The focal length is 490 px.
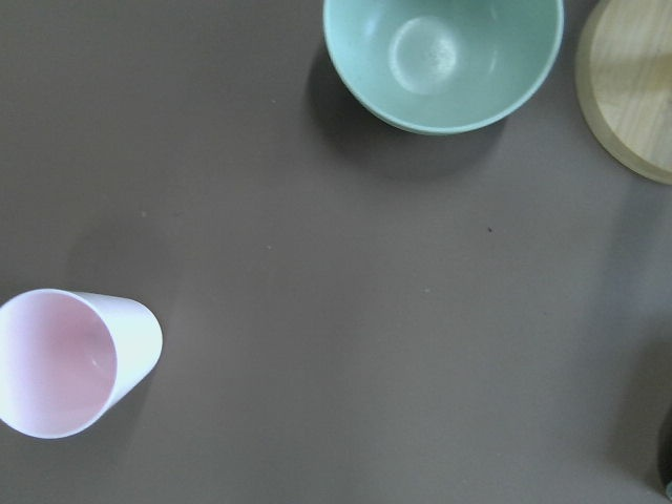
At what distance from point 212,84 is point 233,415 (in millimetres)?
228

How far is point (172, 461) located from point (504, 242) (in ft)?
0.881

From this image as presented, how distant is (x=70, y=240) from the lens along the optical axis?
1.109 feet

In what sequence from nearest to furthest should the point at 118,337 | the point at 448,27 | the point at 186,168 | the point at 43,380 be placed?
the point at 118,337 < the point at 43,380 < the point at 448,27 < the point at 186,168

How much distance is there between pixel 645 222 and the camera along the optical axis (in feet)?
1.054

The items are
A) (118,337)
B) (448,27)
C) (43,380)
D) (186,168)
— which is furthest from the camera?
(186,168)

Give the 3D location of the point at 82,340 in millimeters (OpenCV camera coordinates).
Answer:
(-173, 61, 329)

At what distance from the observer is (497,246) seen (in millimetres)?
325

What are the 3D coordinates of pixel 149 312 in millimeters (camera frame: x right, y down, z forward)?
(-128, 42, 330)

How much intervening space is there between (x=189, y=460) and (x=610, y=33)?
39.5cm

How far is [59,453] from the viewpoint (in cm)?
33.4

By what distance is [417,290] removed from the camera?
0.326 metres

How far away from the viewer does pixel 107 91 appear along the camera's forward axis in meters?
0.340

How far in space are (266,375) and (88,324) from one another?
12.5 centimetres

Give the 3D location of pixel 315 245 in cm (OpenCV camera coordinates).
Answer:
(-1.5, -0.4, 33.0)

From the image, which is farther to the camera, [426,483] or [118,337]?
[426,483]

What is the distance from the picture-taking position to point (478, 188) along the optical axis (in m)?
0.326

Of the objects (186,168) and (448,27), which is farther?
(186,168)

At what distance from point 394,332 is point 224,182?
0.508ft

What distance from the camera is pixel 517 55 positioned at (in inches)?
11.39

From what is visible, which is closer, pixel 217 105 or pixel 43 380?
pixel 43 380

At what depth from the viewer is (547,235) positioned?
0.324 meters

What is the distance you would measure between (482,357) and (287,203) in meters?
0.167
